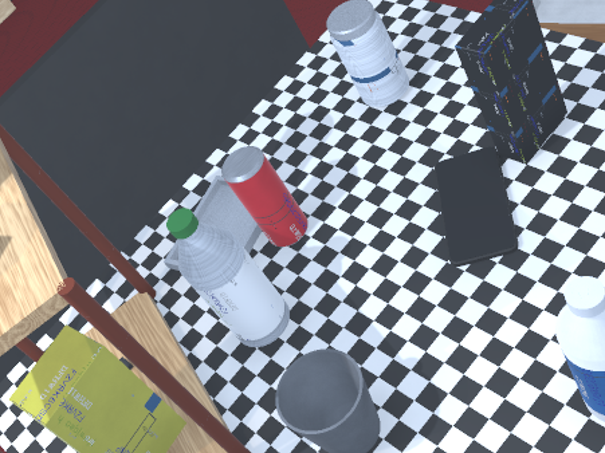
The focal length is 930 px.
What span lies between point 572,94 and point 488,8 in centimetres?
18.4

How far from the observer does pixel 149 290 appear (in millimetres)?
1155

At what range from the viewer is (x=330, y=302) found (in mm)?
1048

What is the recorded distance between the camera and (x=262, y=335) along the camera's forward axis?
1035 mm

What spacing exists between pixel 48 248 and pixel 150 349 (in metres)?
0.34

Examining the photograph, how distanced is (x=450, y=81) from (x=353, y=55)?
0.443 ft

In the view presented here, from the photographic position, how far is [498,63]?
0.95 metres

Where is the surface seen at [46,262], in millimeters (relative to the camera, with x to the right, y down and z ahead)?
(-212, 30, 761)

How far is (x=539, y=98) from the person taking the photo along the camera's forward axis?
1.02m

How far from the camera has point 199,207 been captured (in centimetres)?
121.1

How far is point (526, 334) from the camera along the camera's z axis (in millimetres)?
929

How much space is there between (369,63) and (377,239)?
0.22 metres

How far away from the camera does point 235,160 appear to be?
105.0 cm

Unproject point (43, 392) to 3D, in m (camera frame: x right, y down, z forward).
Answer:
(-0.248, 0.159, 0.883)

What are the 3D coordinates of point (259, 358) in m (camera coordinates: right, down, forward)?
(-0.048, 0.147, 1.041)

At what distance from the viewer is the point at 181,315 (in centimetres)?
112.7
